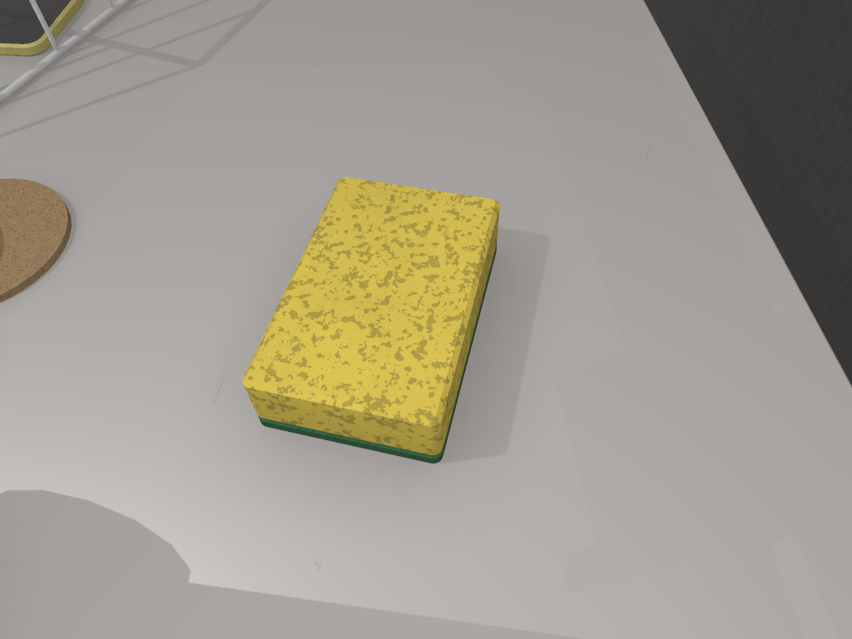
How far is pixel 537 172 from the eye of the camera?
353mm

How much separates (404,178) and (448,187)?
24 mm

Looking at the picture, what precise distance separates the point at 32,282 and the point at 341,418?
0.175 meters

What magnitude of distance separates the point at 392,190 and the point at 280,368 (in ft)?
0.322

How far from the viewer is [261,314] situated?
30.4 centimetres

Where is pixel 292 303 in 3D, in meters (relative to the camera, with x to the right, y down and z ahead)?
(-0.051, -0.006, 0.266)

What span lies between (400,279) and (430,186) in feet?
0.310

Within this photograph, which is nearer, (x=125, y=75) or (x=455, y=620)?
(x=455, y=620)

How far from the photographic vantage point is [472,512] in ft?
0.810

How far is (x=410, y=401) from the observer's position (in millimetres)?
238

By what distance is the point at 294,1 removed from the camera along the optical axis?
462 millimetres

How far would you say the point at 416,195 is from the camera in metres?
0.300

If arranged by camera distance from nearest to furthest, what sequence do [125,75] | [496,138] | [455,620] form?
[455,620] < [496,138] < [125,75]

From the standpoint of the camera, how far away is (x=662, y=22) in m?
0.839

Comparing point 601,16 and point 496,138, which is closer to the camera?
point 496,138

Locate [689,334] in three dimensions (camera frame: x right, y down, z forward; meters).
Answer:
(0.110, 0.006, 0.290)

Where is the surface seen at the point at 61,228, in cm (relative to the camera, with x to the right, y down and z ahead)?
(-17.6, -4.4, 33.4)

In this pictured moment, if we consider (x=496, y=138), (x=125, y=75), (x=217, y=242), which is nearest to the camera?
(x=217, y=242)

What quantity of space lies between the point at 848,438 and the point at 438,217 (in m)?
0.179

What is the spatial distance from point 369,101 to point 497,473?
0.235m

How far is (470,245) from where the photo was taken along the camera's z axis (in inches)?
11.07

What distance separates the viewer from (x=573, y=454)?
0.259 meters
